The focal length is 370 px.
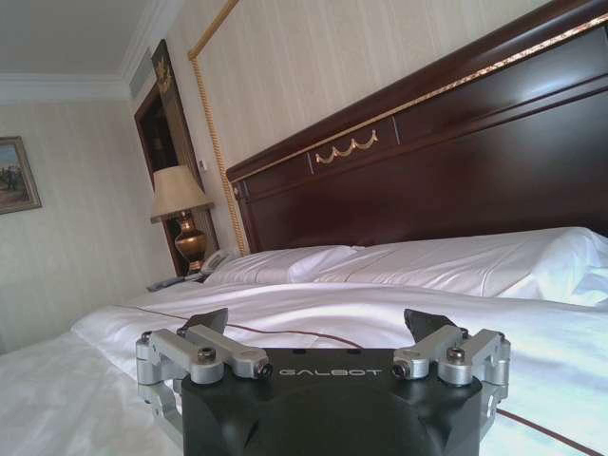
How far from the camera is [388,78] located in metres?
1.288

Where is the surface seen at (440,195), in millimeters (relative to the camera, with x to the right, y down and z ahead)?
(448, -113, 1188)

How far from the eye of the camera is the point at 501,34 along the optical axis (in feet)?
3.062

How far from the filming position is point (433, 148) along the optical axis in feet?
3.825

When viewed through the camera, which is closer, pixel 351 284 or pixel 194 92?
pixel 351 284

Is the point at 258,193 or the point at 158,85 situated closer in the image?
the point at 258,193

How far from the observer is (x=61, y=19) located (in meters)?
2.532

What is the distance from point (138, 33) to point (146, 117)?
73.2 centimetres

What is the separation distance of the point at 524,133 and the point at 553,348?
77.0 centimetres

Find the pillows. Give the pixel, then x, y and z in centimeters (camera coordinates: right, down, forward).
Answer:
[286, 263], at (-5.3, 12.8, 144.0)

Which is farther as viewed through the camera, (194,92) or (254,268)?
(194,92)

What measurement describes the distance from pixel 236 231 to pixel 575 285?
6.409 ft

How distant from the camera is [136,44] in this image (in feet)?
9.930

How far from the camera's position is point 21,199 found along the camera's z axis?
3018 mm

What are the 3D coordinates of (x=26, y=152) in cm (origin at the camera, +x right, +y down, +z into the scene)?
(-227.9, -65.0, 306.8)

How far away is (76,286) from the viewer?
3.179 meters

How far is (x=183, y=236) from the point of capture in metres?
2.491

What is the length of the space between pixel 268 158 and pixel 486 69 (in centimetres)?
109.9
